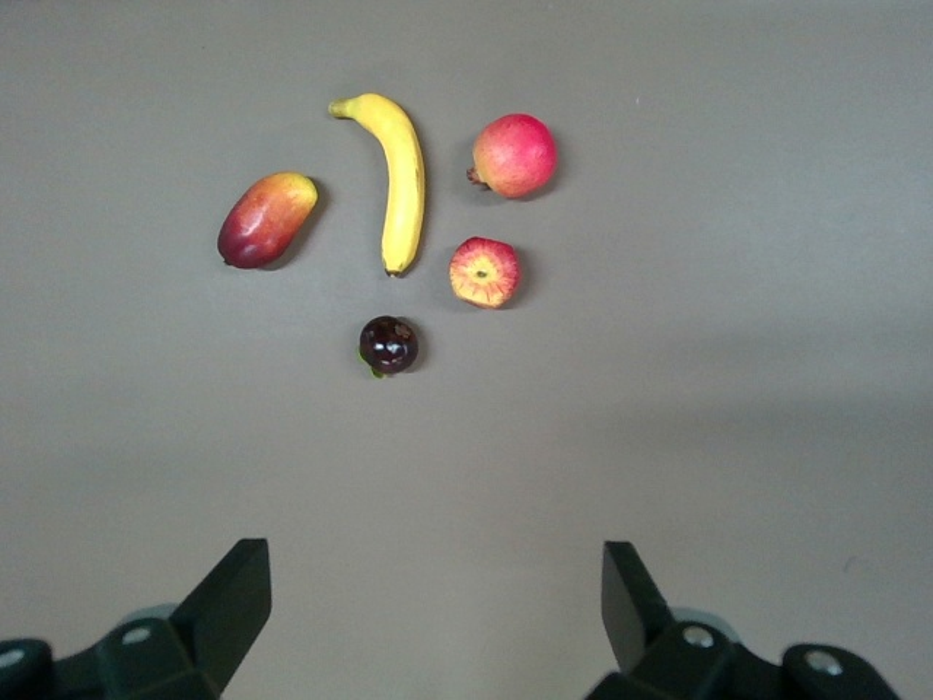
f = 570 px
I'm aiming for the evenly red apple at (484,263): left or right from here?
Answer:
right
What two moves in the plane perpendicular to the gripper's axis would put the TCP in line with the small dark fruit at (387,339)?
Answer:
left: 7.5 cm; up: 4.4 cm
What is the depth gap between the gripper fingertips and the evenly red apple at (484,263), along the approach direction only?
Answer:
approx. 38.5 cm
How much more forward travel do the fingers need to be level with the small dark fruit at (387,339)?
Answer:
approx. 40.9 cm
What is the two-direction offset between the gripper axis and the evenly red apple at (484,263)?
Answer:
right: 2.3 cm; up: 11.7 cm
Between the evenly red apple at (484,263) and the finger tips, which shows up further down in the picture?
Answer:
the finger tips
